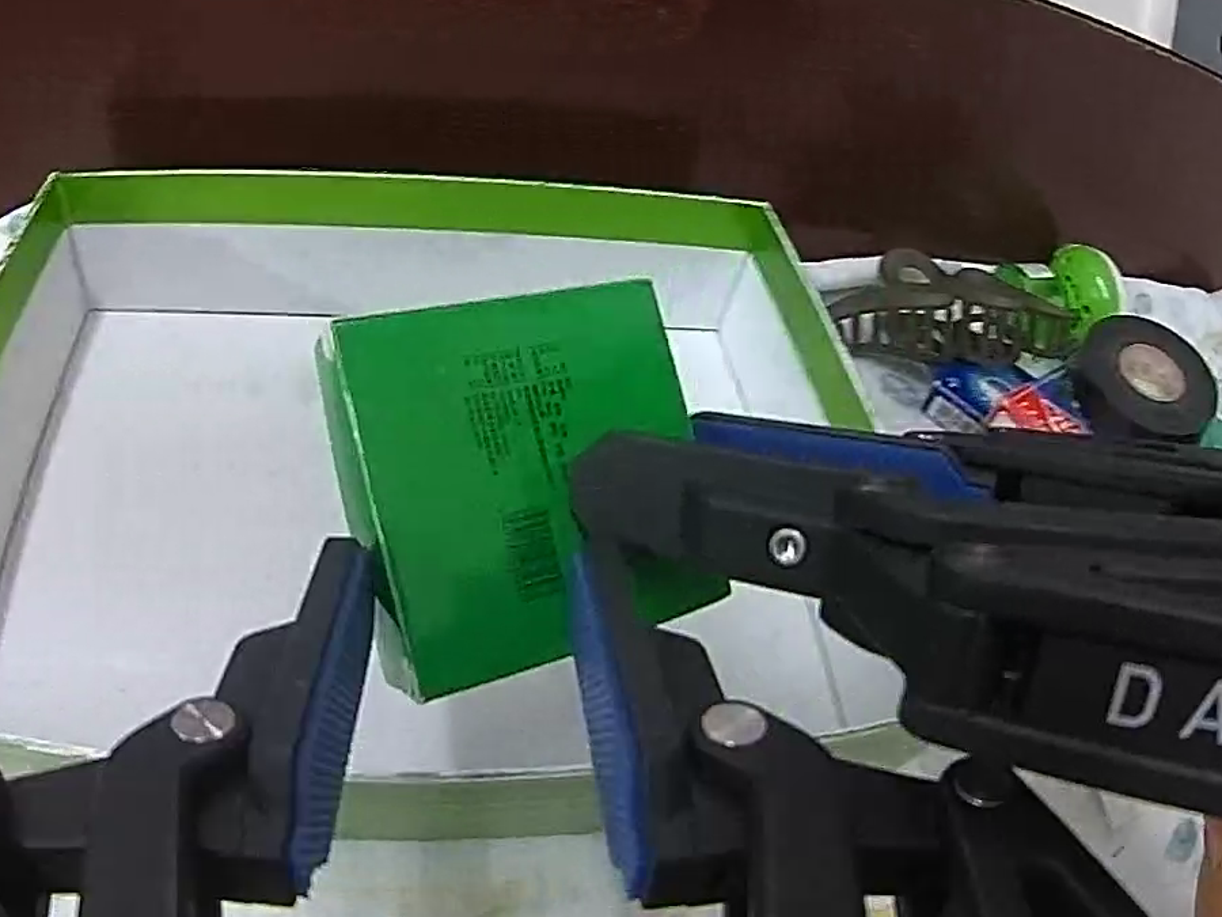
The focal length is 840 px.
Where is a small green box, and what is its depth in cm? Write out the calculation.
Position in the image: (456, 413)
Edges: (483, 301), (556, 658)
Size in pixels = √((556 - 483)² + (658 - 301)²) = 364 px
Real size ≈ 5.7 cm
Distance = focal length · real size / size in pixels = 840 · 5.7 / 364 = 13.2 cm
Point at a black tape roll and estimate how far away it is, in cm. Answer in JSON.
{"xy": [1143, 382], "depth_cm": 26.6}
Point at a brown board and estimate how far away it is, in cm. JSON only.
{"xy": [117, 21], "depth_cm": 25.9}
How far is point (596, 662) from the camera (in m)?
0.096
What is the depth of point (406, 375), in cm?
12.6
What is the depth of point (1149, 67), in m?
0.290
